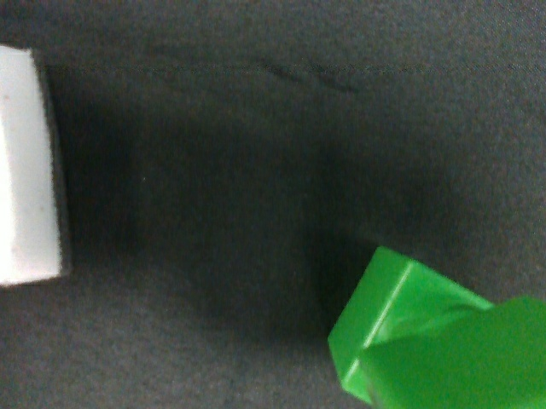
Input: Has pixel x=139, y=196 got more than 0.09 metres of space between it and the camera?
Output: Yes
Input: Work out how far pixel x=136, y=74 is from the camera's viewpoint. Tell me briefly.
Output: Estimated at 0.148 metres.
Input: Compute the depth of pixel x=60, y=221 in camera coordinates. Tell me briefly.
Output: Roughly 0.141 metres from the viewpoint.
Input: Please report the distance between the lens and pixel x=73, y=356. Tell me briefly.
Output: About 0.147 metres from the camera.
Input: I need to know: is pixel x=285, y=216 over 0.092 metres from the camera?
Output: Yes
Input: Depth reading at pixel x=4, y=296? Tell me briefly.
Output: Maybe 0.148 metres.
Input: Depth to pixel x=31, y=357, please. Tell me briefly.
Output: About 0.148 metres.
